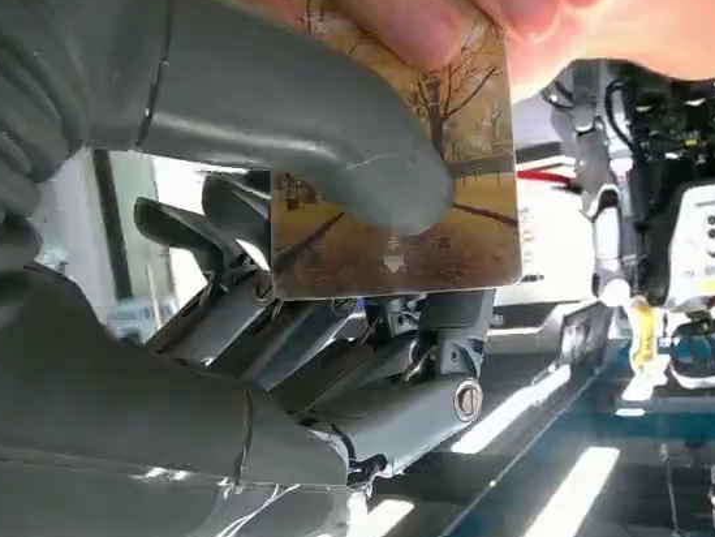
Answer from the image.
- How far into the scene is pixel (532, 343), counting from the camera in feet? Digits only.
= 24.6
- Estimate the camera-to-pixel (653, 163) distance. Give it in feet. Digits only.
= 5.6
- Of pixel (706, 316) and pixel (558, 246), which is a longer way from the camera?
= pixel (558, 246)
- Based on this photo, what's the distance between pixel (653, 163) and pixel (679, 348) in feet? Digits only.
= 2.1
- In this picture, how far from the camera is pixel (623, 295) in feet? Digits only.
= 5.5
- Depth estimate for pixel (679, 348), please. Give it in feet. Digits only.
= 5.8
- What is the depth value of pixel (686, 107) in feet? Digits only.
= 5.4
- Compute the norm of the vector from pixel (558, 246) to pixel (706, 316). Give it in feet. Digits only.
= 18.9
